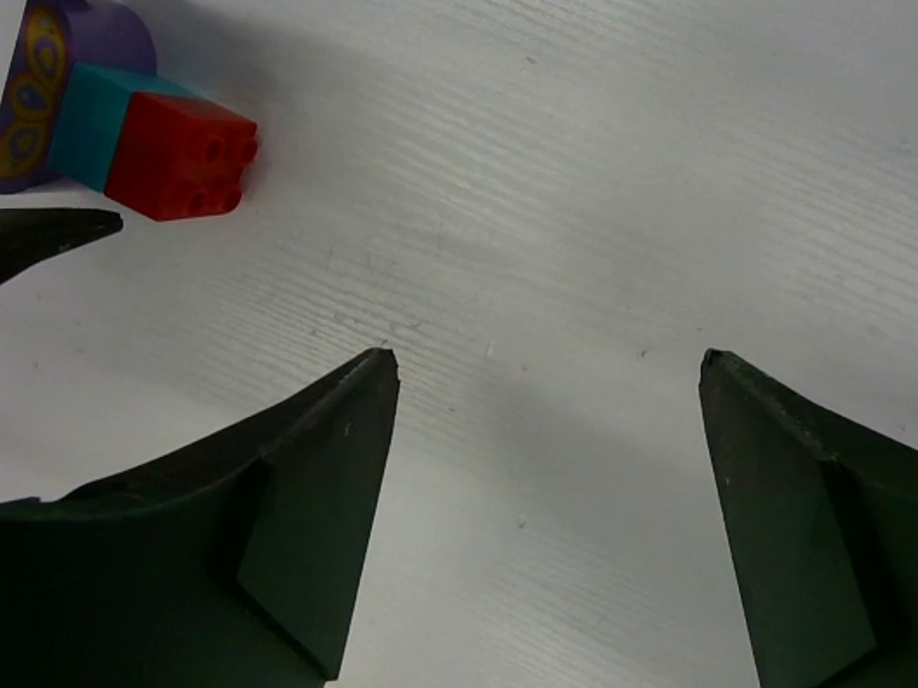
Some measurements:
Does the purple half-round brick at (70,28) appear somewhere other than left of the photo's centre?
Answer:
no
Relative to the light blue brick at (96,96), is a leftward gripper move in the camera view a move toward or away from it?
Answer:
toward
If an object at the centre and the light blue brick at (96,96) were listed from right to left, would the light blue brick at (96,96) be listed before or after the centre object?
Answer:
after
